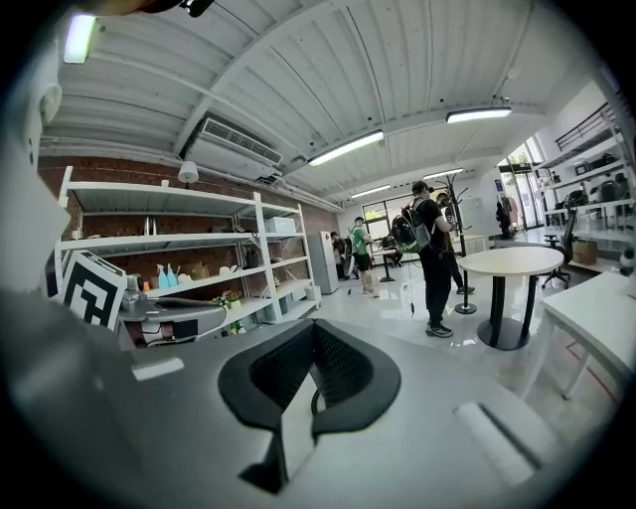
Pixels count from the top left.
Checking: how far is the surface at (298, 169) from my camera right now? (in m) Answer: It's roughly 2.33m from the lens.
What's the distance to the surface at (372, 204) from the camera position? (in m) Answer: The depth is 4.74m.
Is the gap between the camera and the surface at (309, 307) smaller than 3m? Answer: yes
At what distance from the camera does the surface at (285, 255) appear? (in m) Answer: Somewhere near 2.74m.
